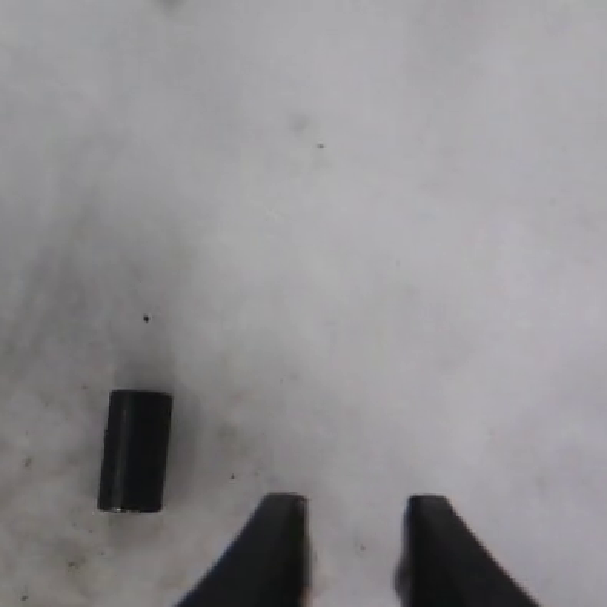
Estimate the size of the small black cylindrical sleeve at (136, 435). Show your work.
True size ≈ 3.4 cm
Opposite edges: (128, 512), (142, 390)
Apparent size = sqrt((142 - 128)^2 + (512 - 390)^2) = 123 px
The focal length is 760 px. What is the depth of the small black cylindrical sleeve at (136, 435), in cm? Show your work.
Distance = focal length * true size / apparent size = 760 * 3.4 / 123 = 21.0 cm
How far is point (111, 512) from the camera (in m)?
0.219
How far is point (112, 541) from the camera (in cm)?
21.8
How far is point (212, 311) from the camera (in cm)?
23.6
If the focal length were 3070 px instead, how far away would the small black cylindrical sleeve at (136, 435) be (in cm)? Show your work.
Distance = focal length * true size / apparent size = 3070 * 3.4 / 123 = 84.9 cm
